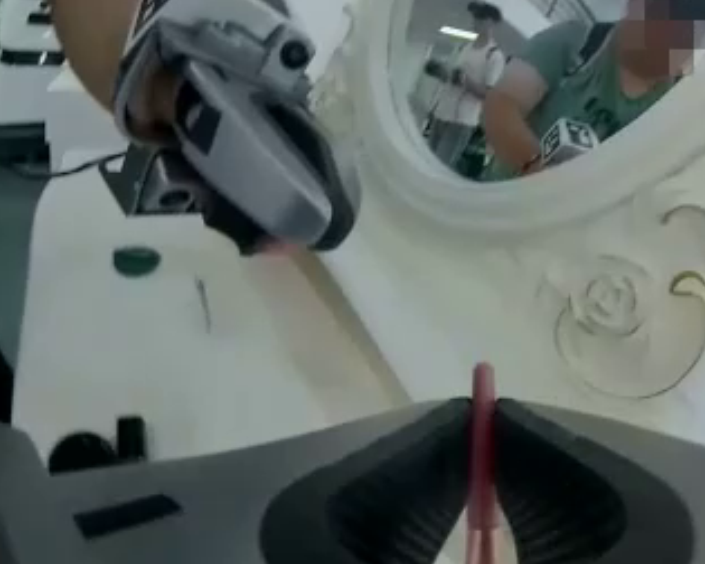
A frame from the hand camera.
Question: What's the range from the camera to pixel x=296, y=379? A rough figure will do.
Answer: In camera coordinates, pixel x=296, y=379 has a depth of 33 cm.

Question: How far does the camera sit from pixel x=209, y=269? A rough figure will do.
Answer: Pixel x=209, y=269 has a depth from the camera of 42 cm.

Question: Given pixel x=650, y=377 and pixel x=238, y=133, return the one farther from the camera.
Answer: Of pixel x=650, y=377 and pixel x=238, y=133, the one farther from the camera is pixel x=650, y=377.

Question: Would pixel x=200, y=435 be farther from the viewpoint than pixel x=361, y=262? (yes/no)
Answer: no

